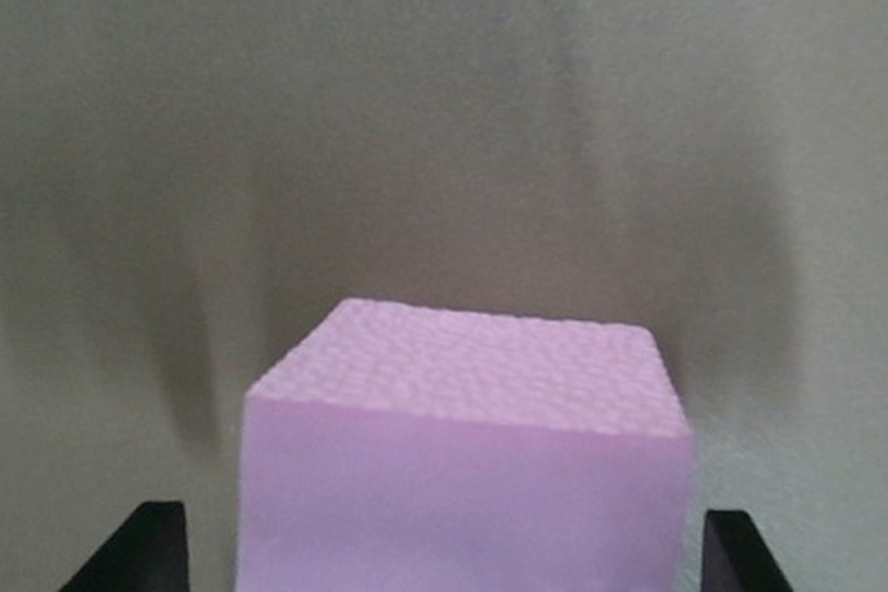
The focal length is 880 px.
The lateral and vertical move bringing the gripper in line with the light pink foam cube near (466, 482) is 6 mm right and 33 mm up.
